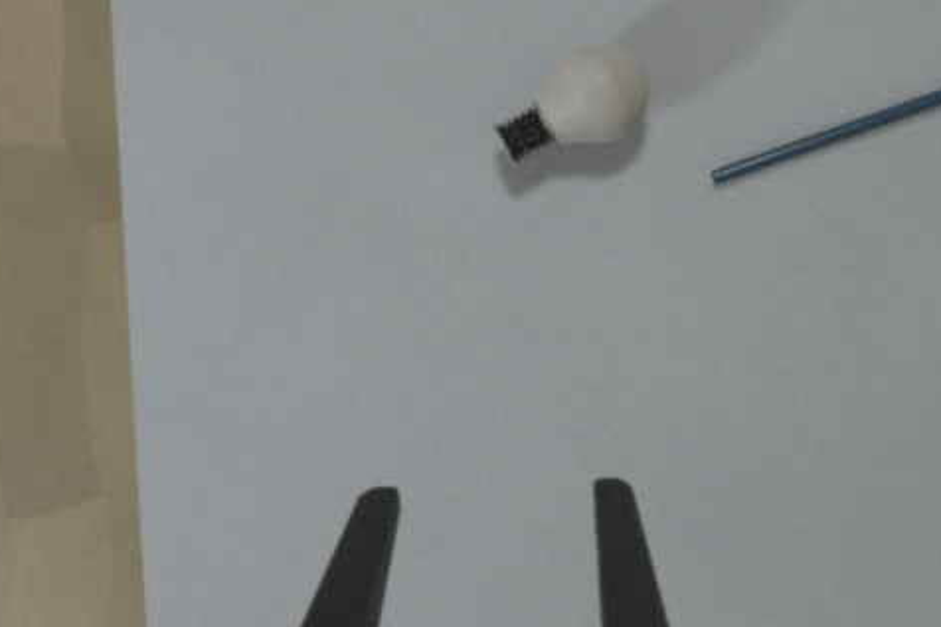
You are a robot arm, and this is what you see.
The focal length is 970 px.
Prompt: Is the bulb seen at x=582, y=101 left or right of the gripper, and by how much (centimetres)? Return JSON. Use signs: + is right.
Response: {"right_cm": 1.5}

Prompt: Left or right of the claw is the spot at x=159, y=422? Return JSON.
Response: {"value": "left"}

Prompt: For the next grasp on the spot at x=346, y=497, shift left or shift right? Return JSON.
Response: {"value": "left"}

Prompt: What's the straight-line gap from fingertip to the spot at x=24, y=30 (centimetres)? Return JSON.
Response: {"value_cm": 24.4}

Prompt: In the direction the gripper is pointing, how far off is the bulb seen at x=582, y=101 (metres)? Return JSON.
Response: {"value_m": 0.152}

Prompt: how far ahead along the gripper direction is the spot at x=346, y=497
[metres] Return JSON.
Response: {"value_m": 0.134}

